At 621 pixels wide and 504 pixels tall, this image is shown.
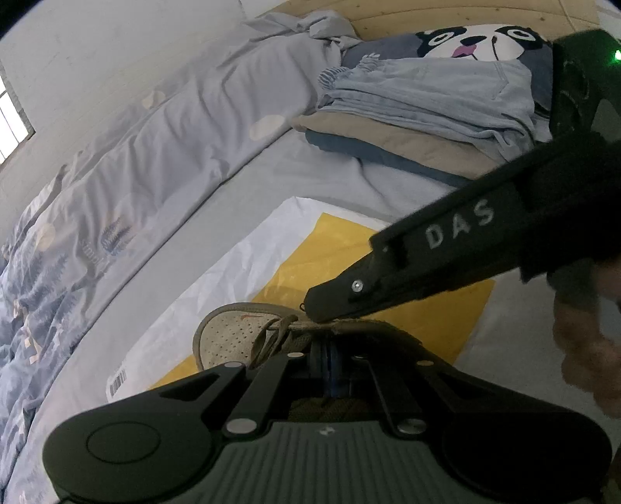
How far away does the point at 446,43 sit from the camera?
0.480 metres

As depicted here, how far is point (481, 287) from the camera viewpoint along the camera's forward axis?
0.673ft

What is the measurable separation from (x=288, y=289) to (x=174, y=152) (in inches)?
23.54

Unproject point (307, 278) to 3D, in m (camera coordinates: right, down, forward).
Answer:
(-0.018, 0.007, 0.280)

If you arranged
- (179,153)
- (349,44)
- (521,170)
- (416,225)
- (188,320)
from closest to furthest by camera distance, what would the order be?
1. (521,170)
2. (416,225)
3. (188,320)
4. (179,153)
5. (349,44)

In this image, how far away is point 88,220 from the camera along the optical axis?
1.761 feet

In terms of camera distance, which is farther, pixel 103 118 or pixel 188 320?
pixel 103 118

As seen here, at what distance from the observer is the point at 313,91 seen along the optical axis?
70.2cm

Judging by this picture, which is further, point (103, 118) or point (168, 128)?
point (103, 118)

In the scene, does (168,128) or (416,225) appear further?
(168,128)

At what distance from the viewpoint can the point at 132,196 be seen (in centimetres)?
58.1

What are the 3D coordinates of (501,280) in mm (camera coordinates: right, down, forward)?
(143, 8, 206)

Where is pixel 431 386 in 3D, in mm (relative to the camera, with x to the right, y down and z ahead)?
(31, 34, 77)

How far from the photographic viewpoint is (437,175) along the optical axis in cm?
33.4

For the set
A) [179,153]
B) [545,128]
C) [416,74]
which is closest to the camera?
[545,128]

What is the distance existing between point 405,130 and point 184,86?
0.813 metres

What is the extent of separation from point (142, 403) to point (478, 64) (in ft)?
1.957

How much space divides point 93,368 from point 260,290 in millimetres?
316

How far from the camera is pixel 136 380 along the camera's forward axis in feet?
0.802

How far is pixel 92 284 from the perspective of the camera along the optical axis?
477 mm

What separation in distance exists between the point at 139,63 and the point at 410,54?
109.2 centimetres

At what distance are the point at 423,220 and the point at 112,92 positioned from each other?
134.5 centimetres

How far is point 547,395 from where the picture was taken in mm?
139
